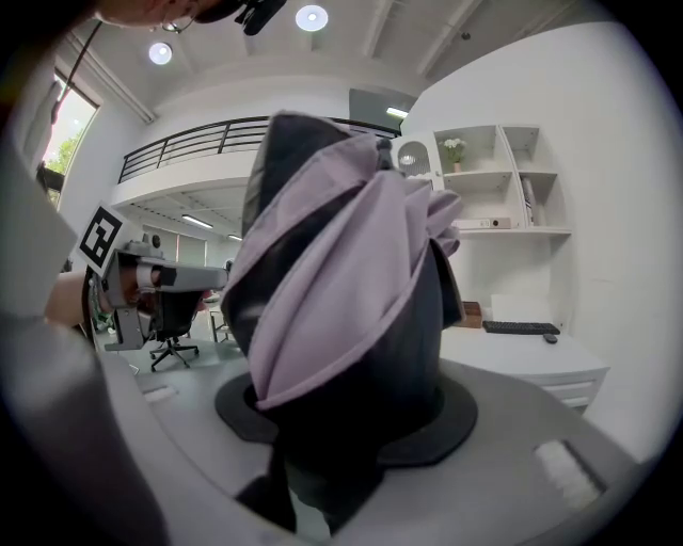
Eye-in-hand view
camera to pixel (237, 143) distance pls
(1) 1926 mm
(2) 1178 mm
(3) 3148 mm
(1) 1926 mm
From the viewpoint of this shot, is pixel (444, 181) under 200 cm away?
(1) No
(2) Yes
(2) Yes
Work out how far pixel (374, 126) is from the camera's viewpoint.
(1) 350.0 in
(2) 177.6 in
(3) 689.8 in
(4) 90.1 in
(4) 90.1 in
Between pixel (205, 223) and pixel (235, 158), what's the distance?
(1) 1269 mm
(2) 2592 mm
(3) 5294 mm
(2) 2592 mm
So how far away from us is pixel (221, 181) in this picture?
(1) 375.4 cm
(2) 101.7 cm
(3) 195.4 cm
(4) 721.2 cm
(3) 195.4 cm
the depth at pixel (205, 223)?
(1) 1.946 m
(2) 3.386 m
(2) 3.386 m
